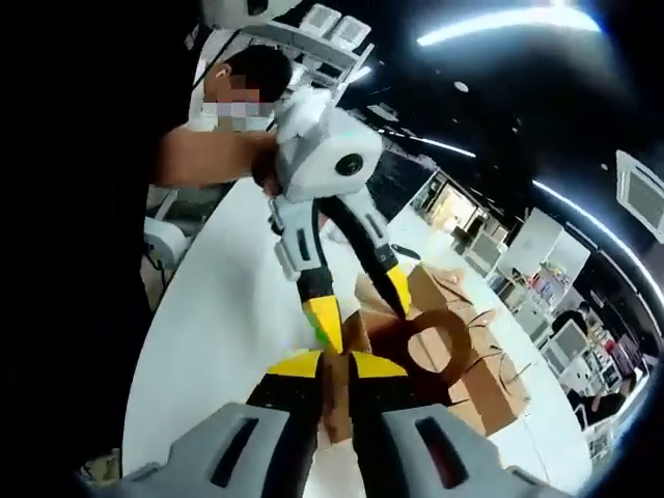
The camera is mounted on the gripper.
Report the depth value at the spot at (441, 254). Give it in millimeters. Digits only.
869
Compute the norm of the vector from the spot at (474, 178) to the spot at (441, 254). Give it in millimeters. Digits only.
4791
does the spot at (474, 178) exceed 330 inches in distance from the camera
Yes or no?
No
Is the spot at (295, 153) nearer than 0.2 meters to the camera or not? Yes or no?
Yes
